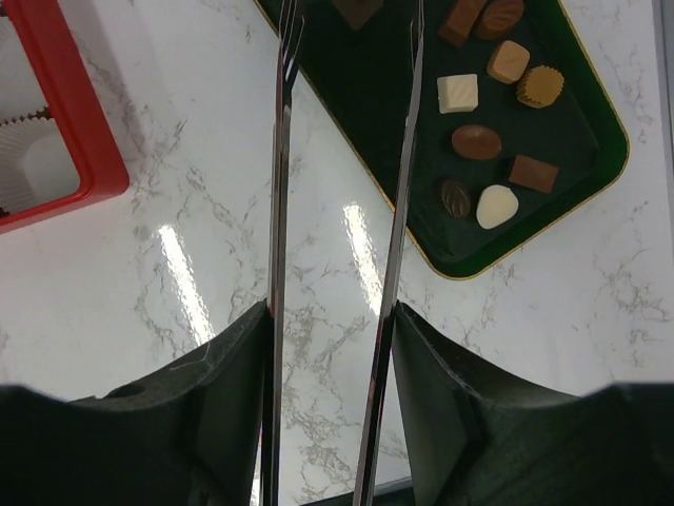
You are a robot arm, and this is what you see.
Relative to the camera, pixel <669, 217> sits at a depth of 35.4 cm.
From the viewpoint of this photo, pixel <300, 73> is 30.9 cm away.
The direct distance between pixel <211, 129> and pixel <379, 124> works out to 13.0 cm.
The range from the camera to pixel <240, 129> is 31.7 cm.
The distance between the lens and pixel <211, 129> is 31.6 cm.
The estimated depth of pixel <265, 115> from the camera is 31.6 cm.
The distance from the camera to pixel <493, 101> is 32.2 cm.
